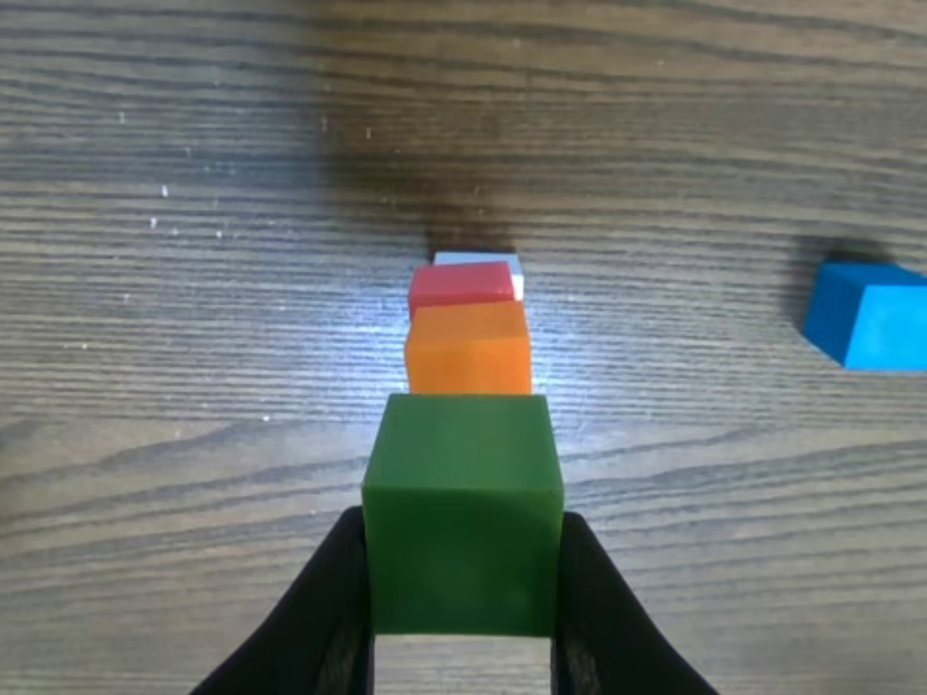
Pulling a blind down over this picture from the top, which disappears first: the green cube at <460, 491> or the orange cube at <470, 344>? The orange cube.
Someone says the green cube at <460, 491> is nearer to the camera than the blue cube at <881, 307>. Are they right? Yes.
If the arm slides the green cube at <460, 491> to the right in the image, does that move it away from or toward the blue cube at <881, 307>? Toward.
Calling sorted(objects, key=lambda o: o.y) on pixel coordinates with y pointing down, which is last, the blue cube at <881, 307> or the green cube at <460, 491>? The green cube.
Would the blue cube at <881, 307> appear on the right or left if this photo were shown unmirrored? Right.
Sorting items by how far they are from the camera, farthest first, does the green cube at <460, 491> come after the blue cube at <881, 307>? Yes.
